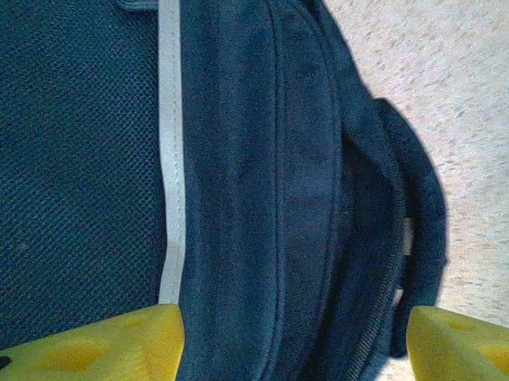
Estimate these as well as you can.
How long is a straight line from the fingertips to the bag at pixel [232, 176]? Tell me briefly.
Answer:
Distance from the fingertips to the bag: 8.8 centimeters.
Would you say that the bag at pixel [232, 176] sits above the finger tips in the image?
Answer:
Yes.
